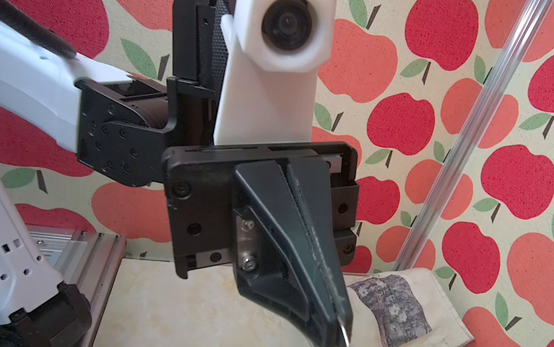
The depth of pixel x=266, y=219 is 0.132 meters.
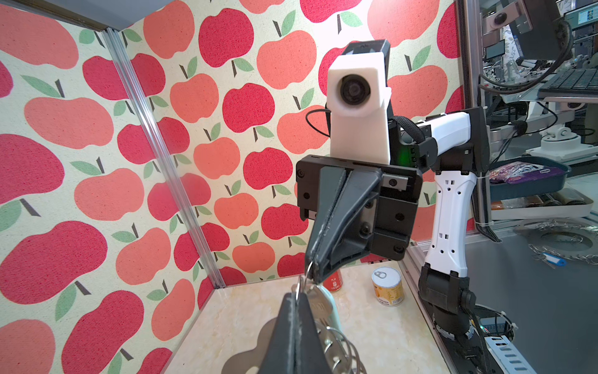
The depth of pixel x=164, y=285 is 0.699 meters.
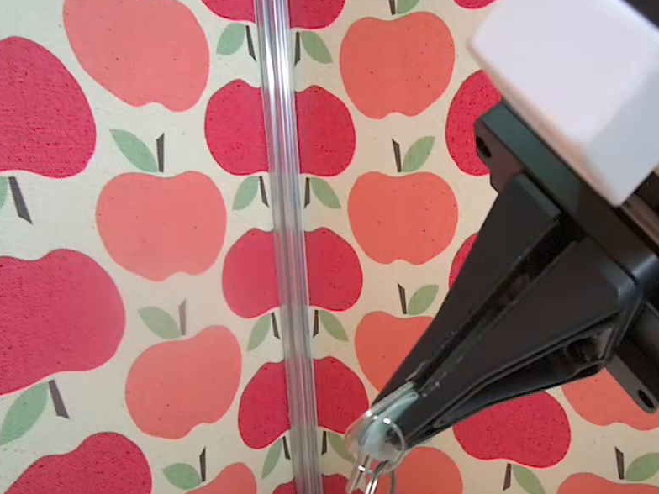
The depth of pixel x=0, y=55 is 0.691 meters.
